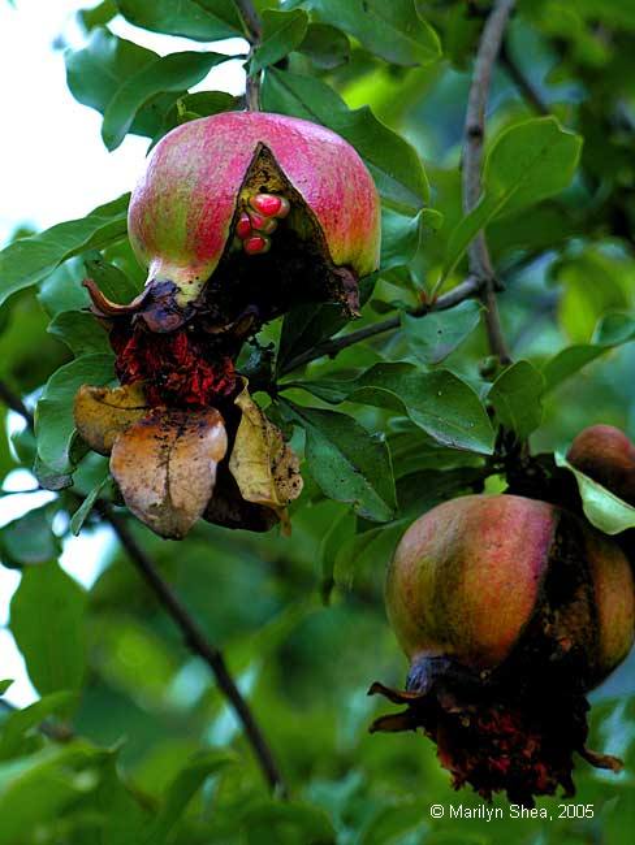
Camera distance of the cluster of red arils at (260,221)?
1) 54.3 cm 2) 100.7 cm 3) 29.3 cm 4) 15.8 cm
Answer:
1
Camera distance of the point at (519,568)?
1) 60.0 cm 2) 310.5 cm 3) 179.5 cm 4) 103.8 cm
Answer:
1
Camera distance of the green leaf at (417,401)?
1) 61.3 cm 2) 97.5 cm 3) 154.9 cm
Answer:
1
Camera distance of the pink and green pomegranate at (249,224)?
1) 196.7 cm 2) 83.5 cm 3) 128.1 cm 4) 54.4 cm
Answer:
4
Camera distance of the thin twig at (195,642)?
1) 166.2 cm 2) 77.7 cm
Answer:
2
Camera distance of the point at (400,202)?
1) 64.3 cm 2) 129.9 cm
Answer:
1
